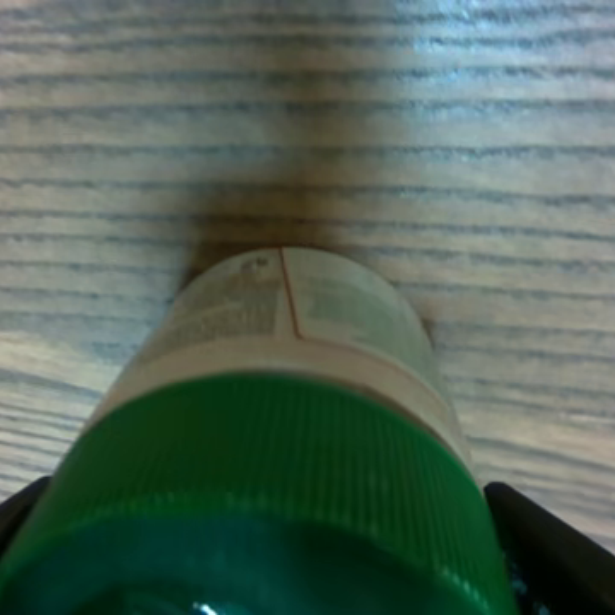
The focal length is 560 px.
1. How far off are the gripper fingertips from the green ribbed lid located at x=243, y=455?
Roughly 3.8cm
